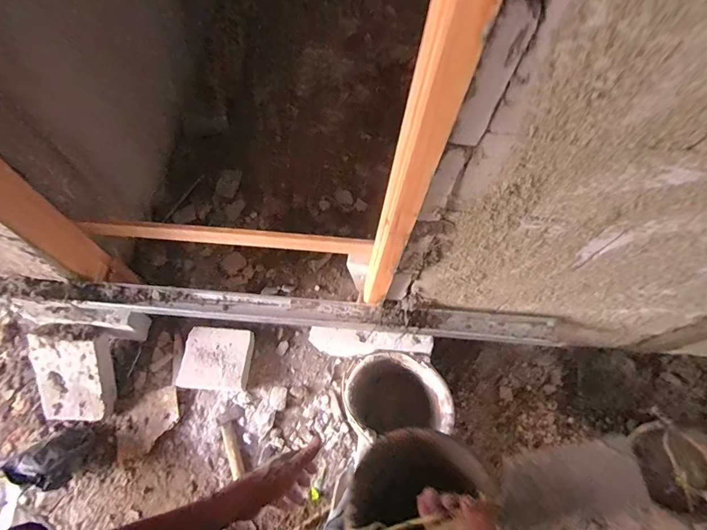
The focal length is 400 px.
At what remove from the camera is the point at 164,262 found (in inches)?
53.34

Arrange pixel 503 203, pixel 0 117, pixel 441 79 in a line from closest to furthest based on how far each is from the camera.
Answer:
pixel 441 79 < pixel 503 203 < pixel 0 117

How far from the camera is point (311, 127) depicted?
1.839 m

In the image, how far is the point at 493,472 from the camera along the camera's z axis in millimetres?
1258

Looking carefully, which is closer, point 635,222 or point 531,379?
point 635,222

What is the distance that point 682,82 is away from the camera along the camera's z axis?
1.490 ft

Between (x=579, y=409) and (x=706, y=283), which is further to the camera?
(x=579, y=409)

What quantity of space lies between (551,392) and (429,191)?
3.372 feet

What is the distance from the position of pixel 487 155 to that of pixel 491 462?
3.497ft

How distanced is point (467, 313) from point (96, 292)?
3.288 ft

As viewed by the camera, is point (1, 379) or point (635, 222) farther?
point (1, 379)

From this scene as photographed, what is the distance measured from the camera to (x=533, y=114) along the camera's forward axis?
513 mm

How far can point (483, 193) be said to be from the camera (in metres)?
0.666

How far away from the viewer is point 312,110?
1875 millimetres

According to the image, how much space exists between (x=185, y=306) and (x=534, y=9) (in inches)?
39.07

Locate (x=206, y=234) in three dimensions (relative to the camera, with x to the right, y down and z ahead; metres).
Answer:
(-0.382, -0.079, 1.050)

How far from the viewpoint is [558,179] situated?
620 mm

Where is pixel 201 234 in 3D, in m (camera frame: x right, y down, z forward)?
(-0.396, -0.080, 1.048)

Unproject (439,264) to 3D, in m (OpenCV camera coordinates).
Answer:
(0.193, -0.002, 0.906)

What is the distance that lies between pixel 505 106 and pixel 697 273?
685mm

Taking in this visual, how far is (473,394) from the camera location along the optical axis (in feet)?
4.376

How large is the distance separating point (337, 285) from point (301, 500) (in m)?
0.686

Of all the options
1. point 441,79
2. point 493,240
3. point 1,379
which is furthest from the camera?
point 1,379
